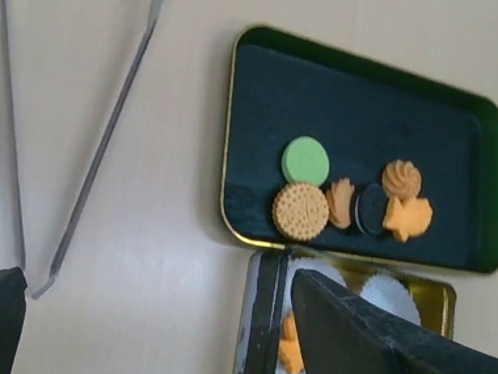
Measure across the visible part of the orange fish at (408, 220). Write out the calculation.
Physical span ~ 3.5 cm
Edge pixels: (408, 198), (408, 238)
Span in pixels = 238 - 198 = 40 px
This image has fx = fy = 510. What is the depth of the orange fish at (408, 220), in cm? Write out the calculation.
Distance from the camera = focal length * physical span / span in pixels = 510 * 3.5 / 40 = 44.6 cm
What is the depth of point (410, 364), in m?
0.08
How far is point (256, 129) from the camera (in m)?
0.43
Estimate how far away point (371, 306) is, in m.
0.11
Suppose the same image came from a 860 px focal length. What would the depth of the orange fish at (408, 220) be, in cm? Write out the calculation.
Distance from the camera = focal length * physical span / span in pixels = 860 * 3.5 / 40 = 75.2 cm
